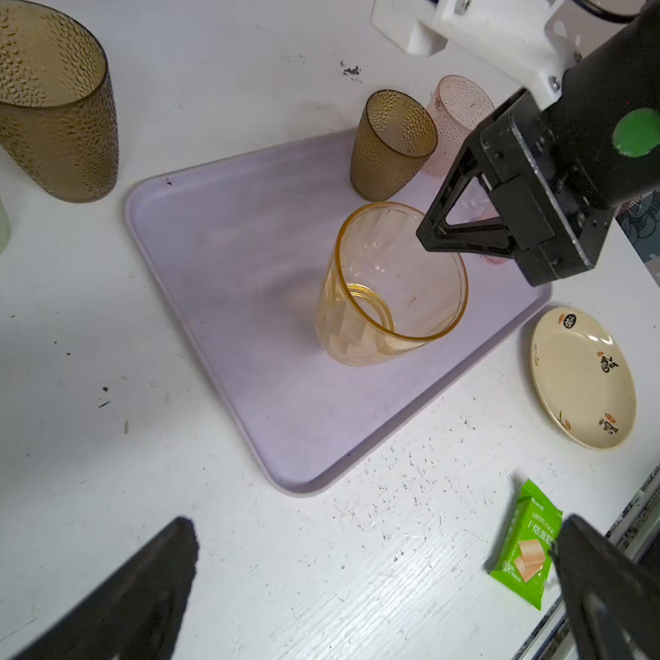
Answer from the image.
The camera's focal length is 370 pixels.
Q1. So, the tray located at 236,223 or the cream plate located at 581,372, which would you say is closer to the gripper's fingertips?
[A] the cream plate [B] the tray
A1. B

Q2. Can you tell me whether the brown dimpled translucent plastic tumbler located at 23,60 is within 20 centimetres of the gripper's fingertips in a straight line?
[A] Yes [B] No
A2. B

